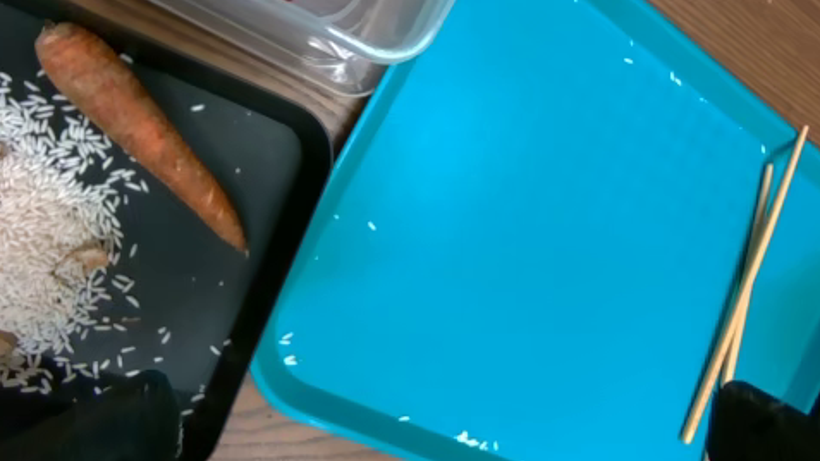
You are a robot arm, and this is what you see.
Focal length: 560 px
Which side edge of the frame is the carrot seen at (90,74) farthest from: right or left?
right
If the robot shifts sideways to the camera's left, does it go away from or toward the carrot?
toward
